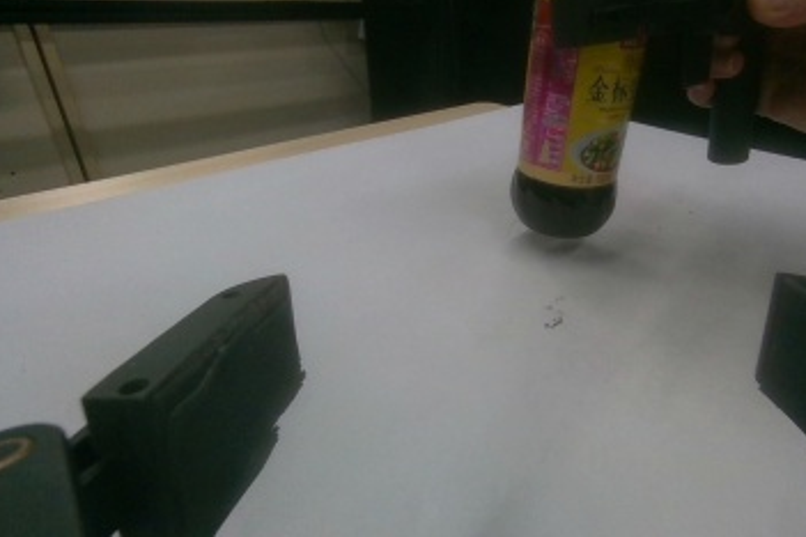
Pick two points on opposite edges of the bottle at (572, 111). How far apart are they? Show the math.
Real size: about 5.8 cm
Edges: (524, 105), (628, 119)
Size in the image = sqrt((628 - 524)^2 + (119 - 105)^2) = 105 px
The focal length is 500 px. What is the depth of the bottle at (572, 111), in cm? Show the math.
Depth = focal length * real size / size in the image = 500 * 5.8 / 105 = 27.6 cm
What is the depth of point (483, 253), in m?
0.32
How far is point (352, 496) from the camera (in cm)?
16.9
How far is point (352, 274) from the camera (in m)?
0.29
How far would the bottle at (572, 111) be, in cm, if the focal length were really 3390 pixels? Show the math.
Depth = focal length * real size / size in the image = 3390 * 5.8 / 105 = 187.3 cm
